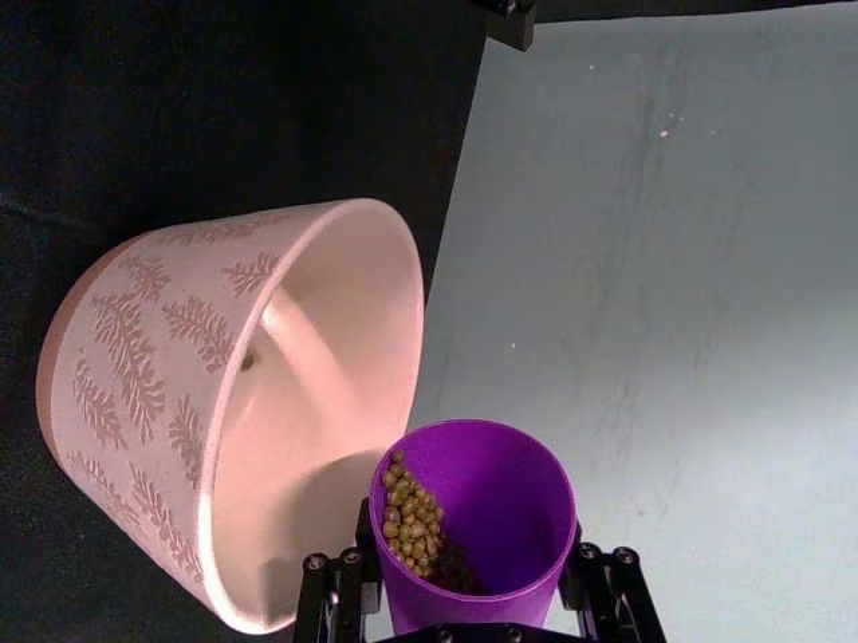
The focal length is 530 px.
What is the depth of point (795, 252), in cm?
64.9
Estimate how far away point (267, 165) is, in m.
0.23
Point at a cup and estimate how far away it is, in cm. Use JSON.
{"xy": [483, 515], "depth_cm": 16.8}
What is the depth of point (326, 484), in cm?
21.5
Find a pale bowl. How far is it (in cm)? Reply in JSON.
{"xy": [270, 403], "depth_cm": 22.9}
